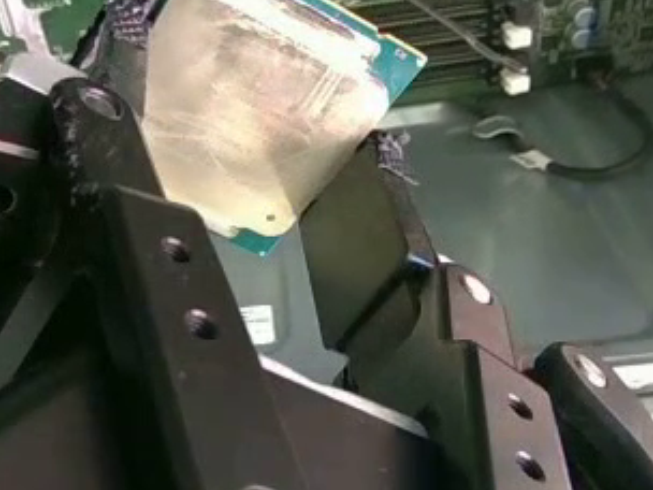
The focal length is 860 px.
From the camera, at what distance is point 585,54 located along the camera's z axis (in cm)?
34.6

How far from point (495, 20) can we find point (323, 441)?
10.54 inches

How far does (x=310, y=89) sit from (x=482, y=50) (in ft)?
0.652

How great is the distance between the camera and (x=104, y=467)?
6.9 cm

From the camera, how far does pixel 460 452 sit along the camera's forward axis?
3.57 inches

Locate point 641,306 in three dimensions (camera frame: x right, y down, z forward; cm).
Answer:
(9.1, 1.7, 27.0)

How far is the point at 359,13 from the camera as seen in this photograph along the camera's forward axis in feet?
1.049

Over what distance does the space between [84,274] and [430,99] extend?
0.280m

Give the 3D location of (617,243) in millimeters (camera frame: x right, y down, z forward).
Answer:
(91, -1, 291)

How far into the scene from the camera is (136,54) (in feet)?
0.425

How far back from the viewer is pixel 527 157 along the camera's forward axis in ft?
1.067

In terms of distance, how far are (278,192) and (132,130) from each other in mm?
50

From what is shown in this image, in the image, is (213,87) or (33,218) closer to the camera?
(33,218)

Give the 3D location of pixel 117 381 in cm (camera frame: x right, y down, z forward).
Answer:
(-1.9, 1.2, 7.5)

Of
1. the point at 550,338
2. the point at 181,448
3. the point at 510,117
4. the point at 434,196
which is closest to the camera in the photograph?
the point at 181,448

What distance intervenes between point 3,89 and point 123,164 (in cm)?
2.3

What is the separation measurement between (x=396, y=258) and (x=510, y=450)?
0.141 feet

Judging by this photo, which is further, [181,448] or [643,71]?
[643,71]

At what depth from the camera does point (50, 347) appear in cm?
8.9

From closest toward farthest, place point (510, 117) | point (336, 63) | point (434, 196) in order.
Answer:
point (336, 63) < point (434, 196) < point (510, 117)

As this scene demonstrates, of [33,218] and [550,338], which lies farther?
[550,338]

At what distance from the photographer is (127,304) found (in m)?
0.077

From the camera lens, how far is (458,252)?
294mm
